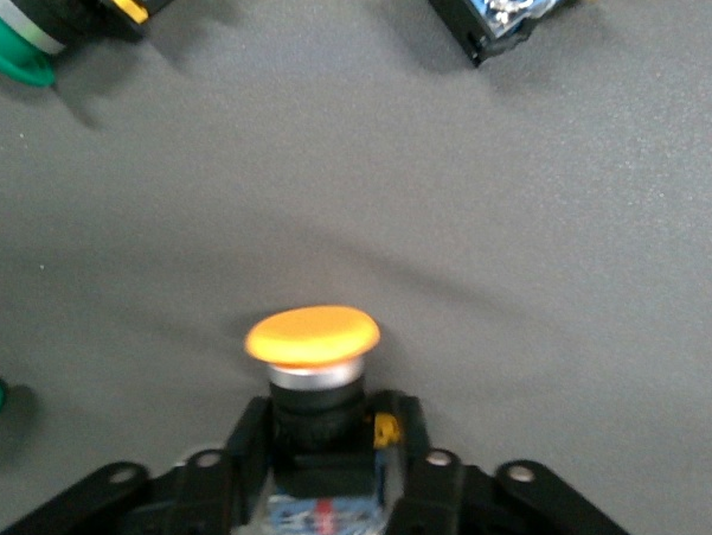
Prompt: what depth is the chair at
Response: I can't tell, because I don't see any chair.

Prompt: What depth would a depth sensor at the camera report for the spot at pixel (34, 258)?
Response: That's 16.2 cm.

Prompt: Give me the direct distance from the spot at pixel (38, 486) to the spot at pixel (649, 139).
Response: Around 25.1 cm.

Prompt: Tell me the distance from the viewpoint to the yellow-capped button.
Response: I'd estimate 13.7 cm.

